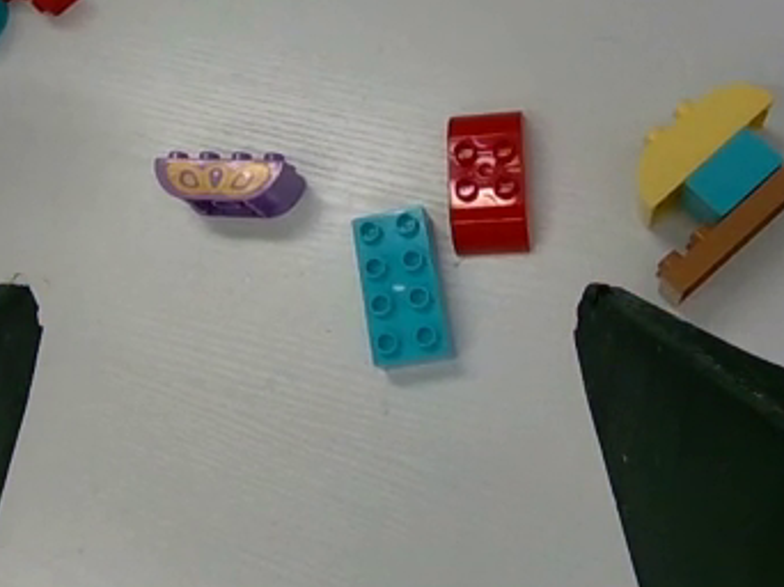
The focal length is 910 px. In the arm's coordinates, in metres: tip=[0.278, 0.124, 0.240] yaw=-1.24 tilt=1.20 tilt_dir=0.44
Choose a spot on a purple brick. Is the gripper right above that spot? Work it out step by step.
Purple brick: at (246, 186)
Spot straight below the gripper: (483, 413)
Offset right in the image ~ -0.092 m
Offset up in the image ~ 0.096 m
Image right, in the arm's axes = (cos(yaw), sin(yaw)) = (cos(-1.24), sin(-1.24)) = (0.325, -0.946)
Image up, in the arm's axes = (-sin(yaw), cos(yaw)) = (0.946, 0.325)
Move = offset right * image right + offset up * image up = -0.092 * (0.325, -0.946) + 0.096 * (0.946, 0.325) = (0.061, 0.118) m
Goal = tip + move = (0.278, 0.124) + (0.061, 0.118) = (0.339, 0.242) m
Length of the move = sqrt(0.061**2 + 0.118**2) = 0.133 m
Lined up (within 0.02 m)? 0.133 >= 0.02, so no
